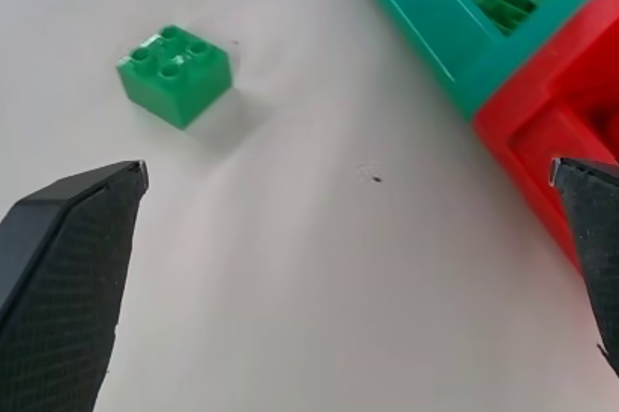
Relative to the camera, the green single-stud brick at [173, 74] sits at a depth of 233 mm.
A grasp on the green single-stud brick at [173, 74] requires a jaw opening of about 37 mm.
